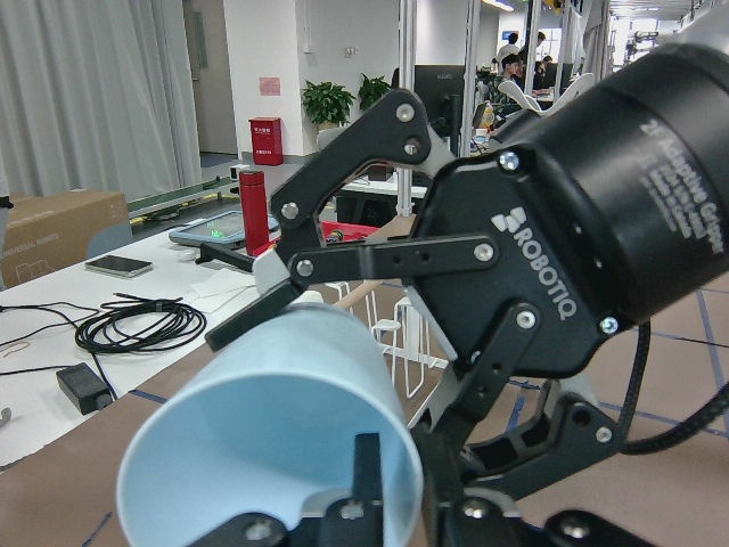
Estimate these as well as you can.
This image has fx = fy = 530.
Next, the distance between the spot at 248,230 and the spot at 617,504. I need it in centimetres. 109.0 cm or so.
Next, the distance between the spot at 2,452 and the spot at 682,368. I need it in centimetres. 95.2 cm or so.
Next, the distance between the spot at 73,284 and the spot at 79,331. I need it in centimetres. 29.9 cm or so.
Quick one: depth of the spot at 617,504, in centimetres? 52.7 cm, roughly.
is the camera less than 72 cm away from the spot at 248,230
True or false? False.
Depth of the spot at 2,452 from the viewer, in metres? It's roughly 0.701 m from the lens.
